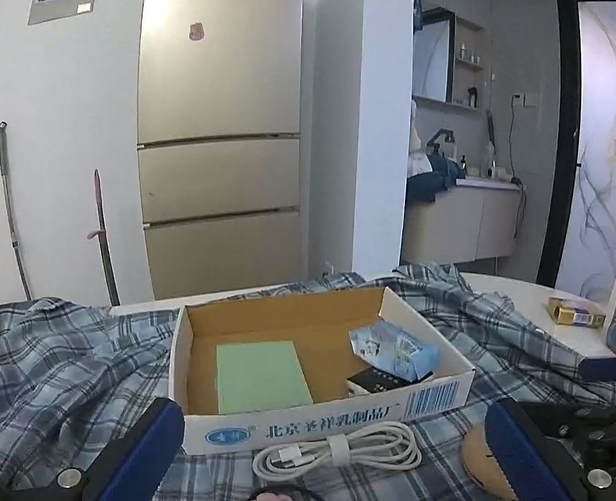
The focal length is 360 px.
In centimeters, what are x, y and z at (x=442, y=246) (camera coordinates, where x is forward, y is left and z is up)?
(162.7, -63.0, 2.6)

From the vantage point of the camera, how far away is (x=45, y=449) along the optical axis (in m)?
0.190

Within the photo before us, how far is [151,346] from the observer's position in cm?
36.5

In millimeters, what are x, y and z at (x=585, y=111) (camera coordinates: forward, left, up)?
(1459, -1491, 832)

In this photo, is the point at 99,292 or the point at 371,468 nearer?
the point at 371,468

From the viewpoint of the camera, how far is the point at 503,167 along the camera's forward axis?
6.635 feet

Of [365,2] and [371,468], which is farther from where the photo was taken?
[365,2]

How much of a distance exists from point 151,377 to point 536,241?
2.171m

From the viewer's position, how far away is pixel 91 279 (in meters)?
1.474

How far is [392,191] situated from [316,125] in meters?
0.518

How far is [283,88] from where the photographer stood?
1.108 metres

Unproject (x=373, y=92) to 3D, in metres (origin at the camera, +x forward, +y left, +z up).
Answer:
(1.301, -0.241, 0.618)

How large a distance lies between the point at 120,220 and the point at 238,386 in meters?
1.470

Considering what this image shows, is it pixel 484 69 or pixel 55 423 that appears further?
pixel 484 69

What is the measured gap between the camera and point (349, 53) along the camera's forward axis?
1322 mm

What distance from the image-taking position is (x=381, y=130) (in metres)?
1.356

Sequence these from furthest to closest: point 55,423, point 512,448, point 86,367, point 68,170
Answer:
point 68,170 → point 86,367 → point 55,423 → point 512,448

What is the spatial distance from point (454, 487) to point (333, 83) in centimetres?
155.8

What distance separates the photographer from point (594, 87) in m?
1.367

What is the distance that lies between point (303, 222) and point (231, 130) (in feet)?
2.763

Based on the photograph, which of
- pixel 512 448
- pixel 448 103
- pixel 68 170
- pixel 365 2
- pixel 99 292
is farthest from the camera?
pixel 448 103

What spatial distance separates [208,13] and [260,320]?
3.370 ft

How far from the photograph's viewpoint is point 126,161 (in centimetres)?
141.8
